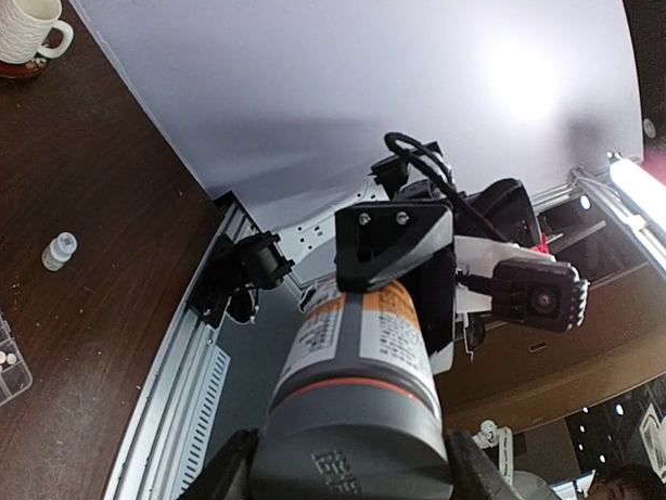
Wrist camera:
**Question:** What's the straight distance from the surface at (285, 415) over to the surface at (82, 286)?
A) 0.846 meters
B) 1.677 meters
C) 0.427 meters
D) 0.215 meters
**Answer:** C

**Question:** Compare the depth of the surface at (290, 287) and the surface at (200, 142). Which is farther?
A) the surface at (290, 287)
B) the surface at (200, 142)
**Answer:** A

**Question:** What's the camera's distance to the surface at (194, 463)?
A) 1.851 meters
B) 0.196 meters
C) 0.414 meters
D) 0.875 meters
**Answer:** C

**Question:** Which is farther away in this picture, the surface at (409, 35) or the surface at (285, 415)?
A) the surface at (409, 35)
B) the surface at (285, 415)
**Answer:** A

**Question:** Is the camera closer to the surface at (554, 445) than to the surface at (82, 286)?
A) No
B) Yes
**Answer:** A

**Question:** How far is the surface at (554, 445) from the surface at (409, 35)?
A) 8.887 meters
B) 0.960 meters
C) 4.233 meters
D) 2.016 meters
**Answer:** C

